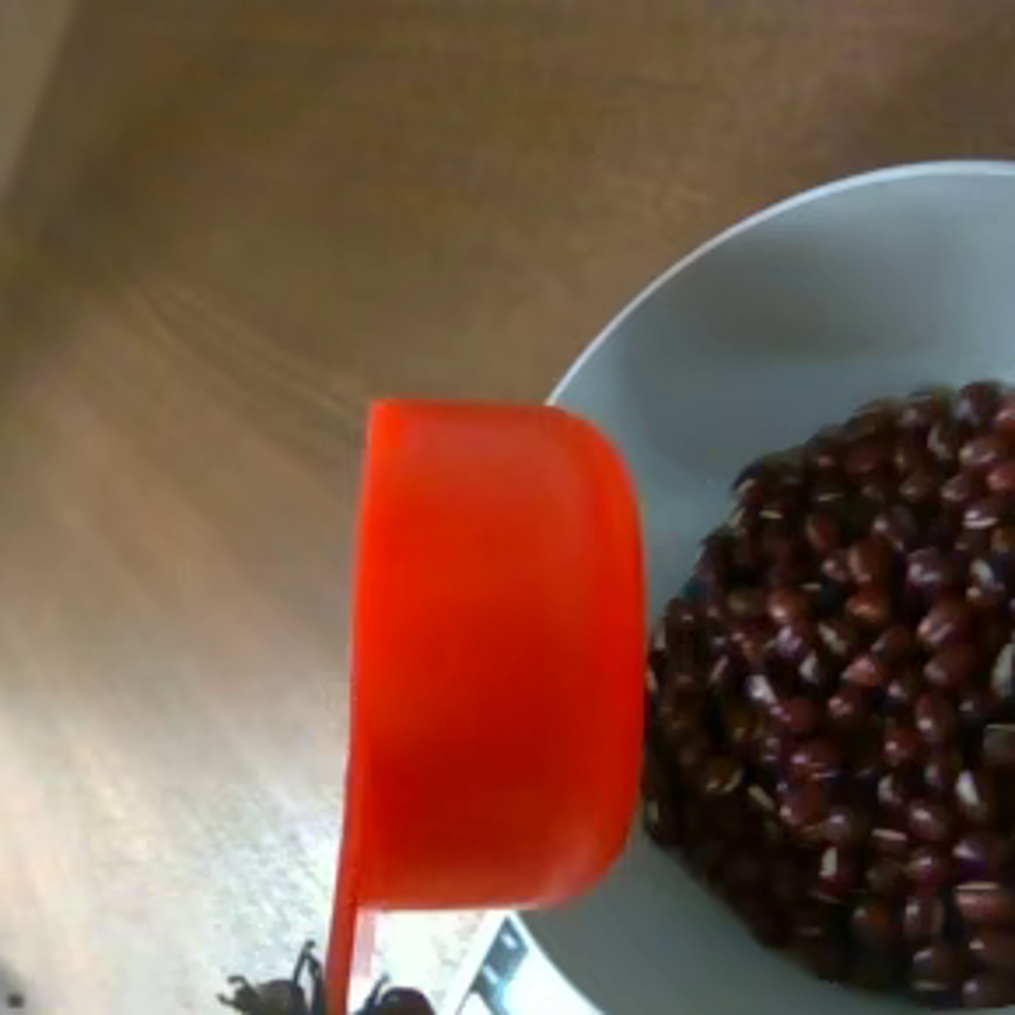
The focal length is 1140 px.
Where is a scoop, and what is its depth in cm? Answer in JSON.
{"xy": [498, 540], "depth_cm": 10.5}
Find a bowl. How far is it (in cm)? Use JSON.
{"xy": [943, 274], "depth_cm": 15.7}
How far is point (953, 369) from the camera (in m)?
0.174
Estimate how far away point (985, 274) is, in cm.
15.3
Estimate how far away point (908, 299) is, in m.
0.165
